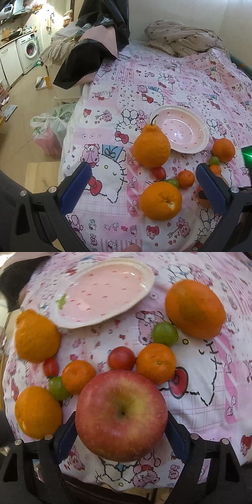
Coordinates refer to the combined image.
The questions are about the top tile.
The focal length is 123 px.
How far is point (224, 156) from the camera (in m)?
0.303
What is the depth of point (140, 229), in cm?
18.3
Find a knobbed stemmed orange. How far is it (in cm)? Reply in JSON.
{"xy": [151, 146], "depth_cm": 24.7}
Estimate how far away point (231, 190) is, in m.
0.062
